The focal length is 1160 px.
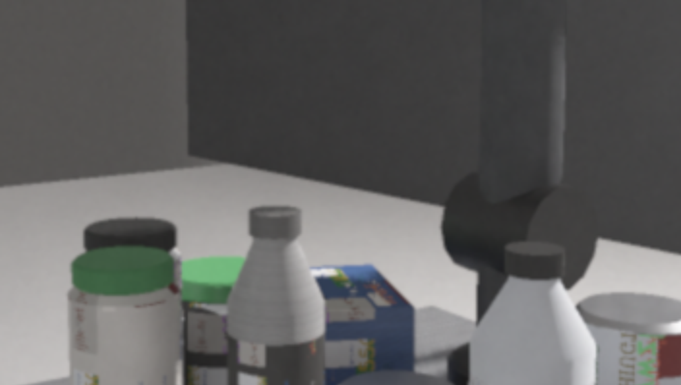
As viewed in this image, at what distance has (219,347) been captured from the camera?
78.7 centimetres

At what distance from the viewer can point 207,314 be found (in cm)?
78.3

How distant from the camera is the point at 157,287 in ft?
2.144

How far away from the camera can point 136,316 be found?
64.5 centimetres

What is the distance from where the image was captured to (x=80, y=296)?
0.652 metres

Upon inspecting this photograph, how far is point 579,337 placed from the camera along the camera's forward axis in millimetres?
597

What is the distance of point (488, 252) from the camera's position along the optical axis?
31.33 inches

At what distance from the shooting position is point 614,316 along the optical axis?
0.675 metres
